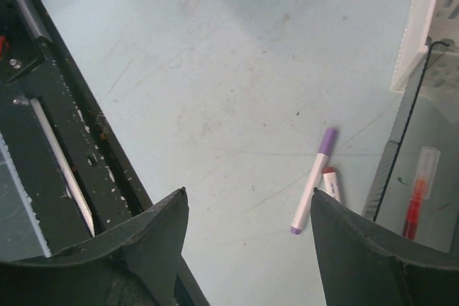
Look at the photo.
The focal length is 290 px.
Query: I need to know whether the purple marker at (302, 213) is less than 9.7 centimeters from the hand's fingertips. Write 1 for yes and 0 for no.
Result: 0
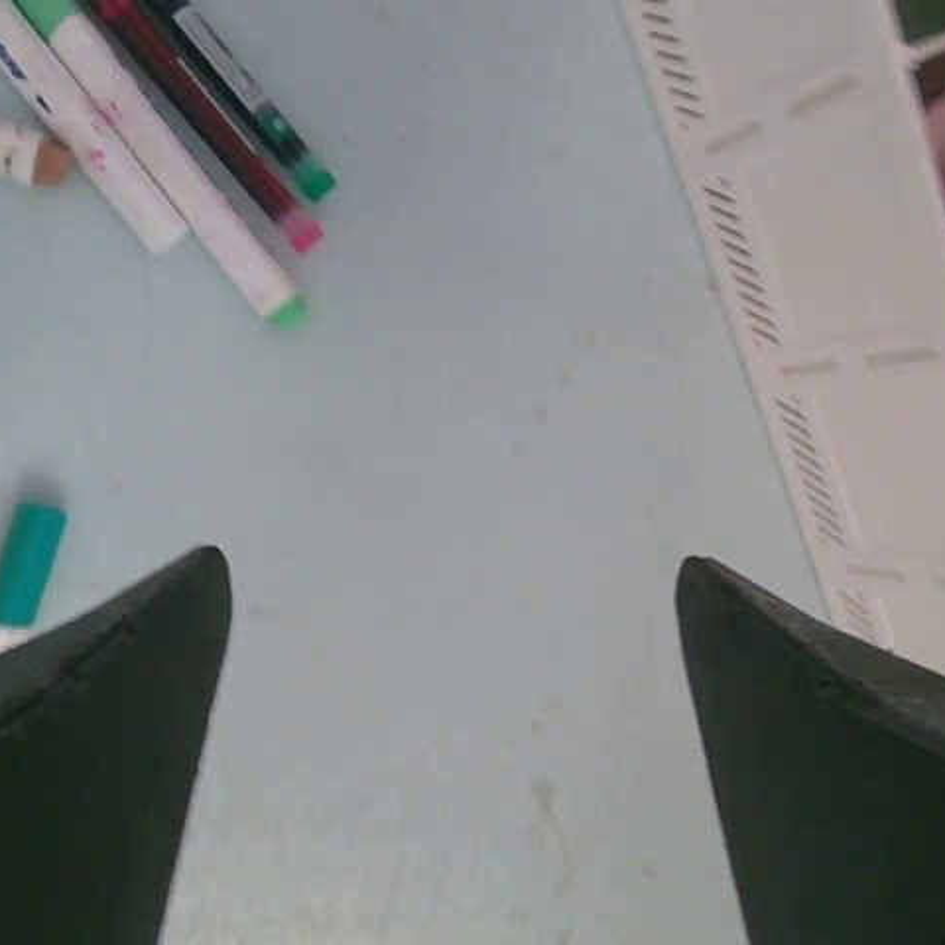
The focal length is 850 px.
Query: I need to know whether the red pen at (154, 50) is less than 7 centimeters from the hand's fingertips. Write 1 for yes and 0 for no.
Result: 0
